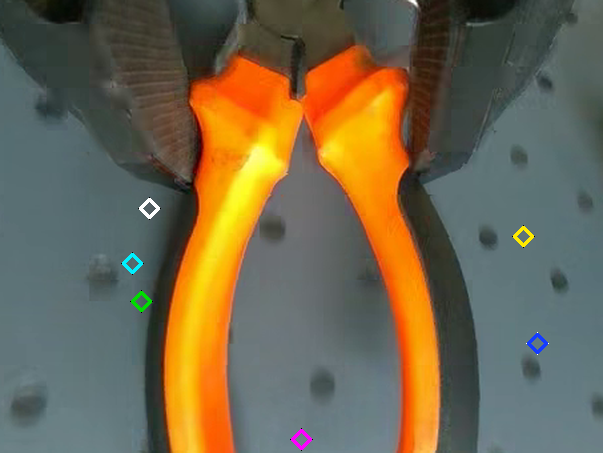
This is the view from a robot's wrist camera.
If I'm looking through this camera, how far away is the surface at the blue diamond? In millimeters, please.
Somewhere near 124 mm.
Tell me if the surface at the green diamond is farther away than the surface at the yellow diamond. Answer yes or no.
no
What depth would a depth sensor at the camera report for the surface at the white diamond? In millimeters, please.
Its depth is about 104 mm.
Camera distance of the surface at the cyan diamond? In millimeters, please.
Depth: 102 mm.
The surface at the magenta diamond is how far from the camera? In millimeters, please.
Close to 107 mm.
